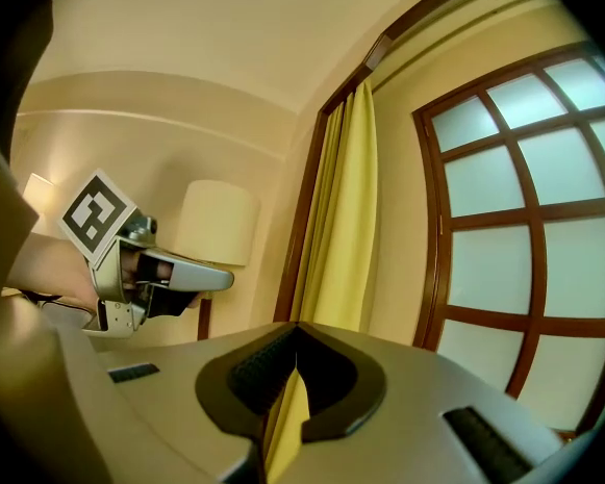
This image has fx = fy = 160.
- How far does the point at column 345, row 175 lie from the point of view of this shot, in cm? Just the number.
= 44.8
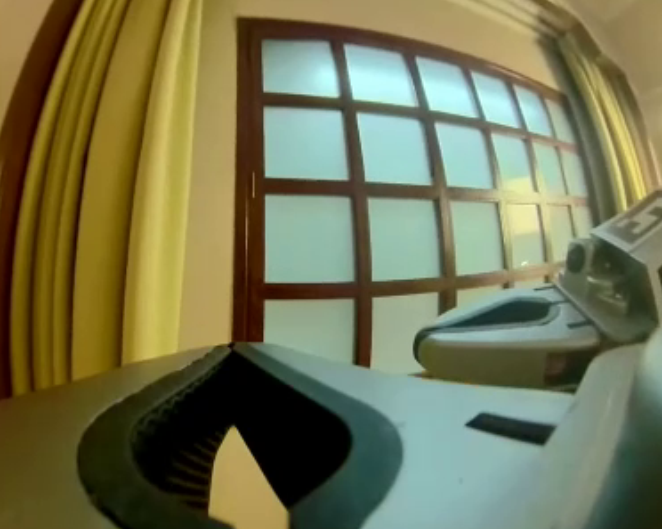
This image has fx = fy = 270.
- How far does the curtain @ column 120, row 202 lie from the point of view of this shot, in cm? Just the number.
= 28.8
